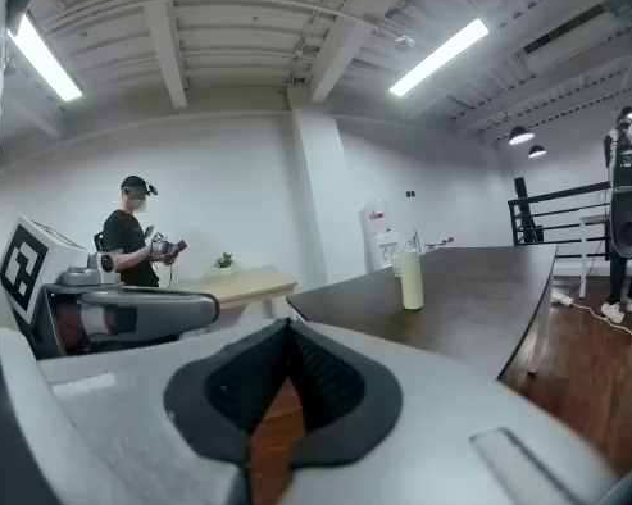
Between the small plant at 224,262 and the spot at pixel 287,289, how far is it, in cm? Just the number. 88.1
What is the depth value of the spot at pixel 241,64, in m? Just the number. 1.426
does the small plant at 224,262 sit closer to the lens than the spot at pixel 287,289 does no
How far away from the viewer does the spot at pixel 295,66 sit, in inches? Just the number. 64.5
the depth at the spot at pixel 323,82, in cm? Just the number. 165.3
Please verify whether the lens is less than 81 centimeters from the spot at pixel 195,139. no
